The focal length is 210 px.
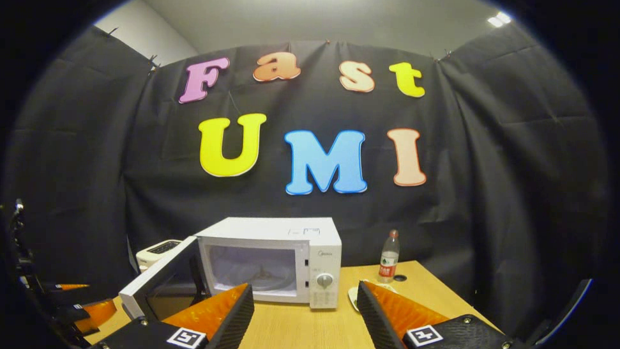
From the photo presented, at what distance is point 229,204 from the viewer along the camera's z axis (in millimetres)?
805

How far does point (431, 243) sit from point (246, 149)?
97.3 centimetres

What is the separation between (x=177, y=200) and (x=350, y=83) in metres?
1.023

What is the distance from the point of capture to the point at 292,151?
0.844 meters

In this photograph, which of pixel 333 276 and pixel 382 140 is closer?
pixel 333 276

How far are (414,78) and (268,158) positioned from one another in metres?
0.919

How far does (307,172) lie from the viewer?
0.836 meters

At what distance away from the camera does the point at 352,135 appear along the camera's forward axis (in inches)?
33.92

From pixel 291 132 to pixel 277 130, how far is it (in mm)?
61

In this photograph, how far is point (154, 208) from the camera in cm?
77.8

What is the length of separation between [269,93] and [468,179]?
104.8 cm

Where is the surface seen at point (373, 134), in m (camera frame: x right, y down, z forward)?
(0.281, -0.207, 0.864)

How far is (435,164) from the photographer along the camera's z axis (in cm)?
84.3

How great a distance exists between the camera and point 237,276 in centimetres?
48.6

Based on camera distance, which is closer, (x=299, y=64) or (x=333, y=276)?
(x=333, y=276)

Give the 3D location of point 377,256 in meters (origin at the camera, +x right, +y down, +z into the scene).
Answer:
(0.302, 0.398, 0.792)

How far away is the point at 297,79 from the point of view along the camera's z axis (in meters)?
0.887

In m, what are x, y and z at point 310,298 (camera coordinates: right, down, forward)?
(0.004, 0.361, 0.437)

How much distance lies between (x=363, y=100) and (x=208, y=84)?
2.518ft

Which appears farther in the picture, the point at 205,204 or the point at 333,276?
the point at 205,204

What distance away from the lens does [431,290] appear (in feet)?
1.540
